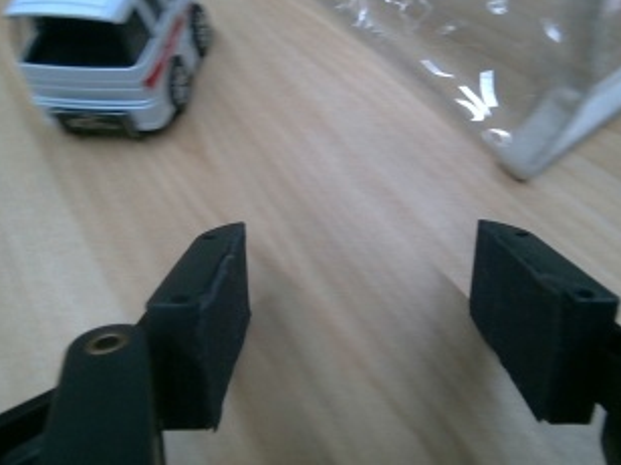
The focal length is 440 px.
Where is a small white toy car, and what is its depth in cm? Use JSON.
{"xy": [111, 37], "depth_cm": 11.8}
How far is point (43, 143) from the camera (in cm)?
13.9
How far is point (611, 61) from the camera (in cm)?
15.7
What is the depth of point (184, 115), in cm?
14.5
